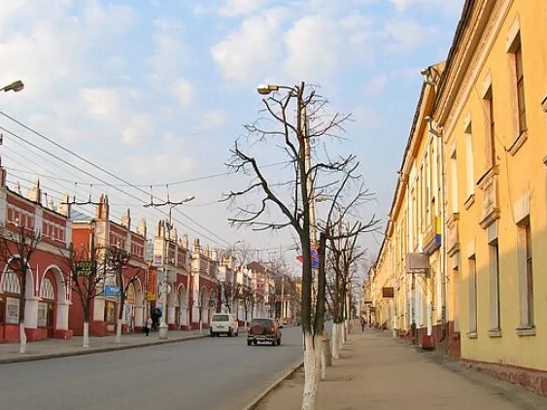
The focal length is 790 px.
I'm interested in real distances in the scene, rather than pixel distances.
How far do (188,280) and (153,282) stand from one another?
10487 millimetres

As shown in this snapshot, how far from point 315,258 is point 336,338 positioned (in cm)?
481

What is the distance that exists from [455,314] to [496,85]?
10.2m

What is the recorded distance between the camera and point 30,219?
41389mm

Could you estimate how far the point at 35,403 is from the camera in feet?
46.3

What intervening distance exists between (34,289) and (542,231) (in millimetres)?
33432

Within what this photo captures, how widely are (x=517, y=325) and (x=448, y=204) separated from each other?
9686 millimetres

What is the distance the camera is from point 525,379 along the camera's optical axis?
46.7 feet

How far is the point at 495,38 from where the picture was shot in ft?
55.4

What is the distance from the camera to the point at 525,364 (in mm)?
14575

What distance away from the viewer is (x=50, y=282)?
44.5 m

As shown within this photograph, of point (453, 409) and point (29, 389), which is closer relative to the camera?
point (453, 409)

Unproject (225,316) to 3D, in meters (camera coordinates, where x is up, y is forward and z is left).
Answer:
(-8.61, 60.93, 3.69)

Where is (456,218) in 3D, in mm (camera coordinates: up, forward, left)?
(-375, 22832, -5237)

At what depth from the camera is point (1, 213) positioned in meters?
37.7

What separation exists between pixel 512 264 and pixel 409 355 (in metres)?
14.6

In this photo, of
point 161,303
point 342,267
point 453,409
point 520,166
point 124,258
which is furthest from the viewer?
point 161,303

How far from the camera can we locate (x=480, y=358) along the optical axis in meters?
19.4

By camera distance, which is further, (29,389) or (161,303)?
(161,303)

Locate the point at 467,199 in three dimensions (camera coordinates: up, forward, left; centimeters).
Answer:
(14, 2058, -502)

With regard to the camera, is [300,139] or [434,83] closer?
[300,139]

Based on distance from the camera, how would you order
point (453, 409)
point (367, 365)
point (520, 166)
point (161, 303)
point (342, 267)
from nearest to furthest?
point (453, 409)
point (520, 166)
point (367, 365)
point (342, 267)
point (161, 303)

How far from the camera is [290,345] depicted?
45119 millimetres
